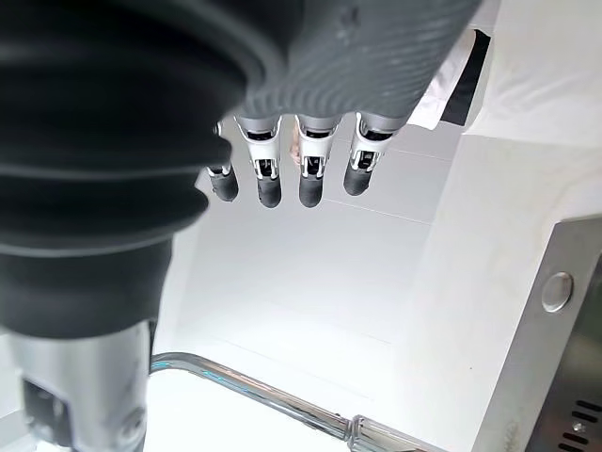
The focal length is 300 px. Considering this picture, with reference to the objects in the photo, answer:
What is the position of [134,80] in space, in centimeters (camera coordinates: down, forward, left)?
(-2.8, 5.2, 2.6)

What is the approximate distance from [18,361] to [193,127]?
0.064 m

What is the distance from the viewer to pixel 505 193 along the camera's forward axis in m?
0.426

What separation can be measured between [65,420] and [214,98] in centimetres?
8.3

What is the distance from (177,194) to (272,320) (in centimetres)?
184.1

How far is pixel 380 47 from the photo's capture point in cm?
7.3

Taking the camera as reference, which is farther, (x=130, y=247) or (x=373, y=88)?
(x=373, y=88)

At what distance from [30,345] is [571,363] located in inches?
15.11

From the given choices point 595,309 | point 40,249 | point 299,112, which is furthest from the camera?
point 595,309

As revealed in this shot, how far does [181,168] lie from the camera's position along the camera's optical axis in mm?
65

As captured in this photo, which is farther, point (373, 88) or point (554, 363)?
point (554, 363)

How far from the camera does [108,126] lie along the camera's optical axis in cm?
5.1

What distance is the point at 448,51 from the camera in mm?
81

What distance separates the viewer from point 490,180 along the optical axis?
483mm

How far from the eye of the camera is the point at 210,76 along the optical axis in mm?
62

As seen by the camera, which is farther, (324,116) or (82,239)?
(324,116)

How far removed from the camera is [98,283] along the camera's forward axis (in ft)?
0.204

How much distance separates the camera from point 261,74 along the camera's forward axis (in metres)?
0.076

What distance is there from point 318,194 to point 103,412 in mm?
146

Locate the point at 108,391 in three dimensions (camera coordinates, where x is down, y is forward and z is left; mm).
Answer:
(37, 74, 44)

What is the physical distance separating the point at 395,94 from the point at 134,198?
80 mm

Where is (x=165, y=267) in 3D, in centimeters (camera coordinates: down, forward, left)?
(0.7, 7.7, 3.1)

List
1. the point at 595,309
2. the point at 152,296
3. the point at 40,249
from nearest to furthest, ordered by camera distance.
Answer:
the point at 40,249 → the point at 152,296 → the point at 595,309
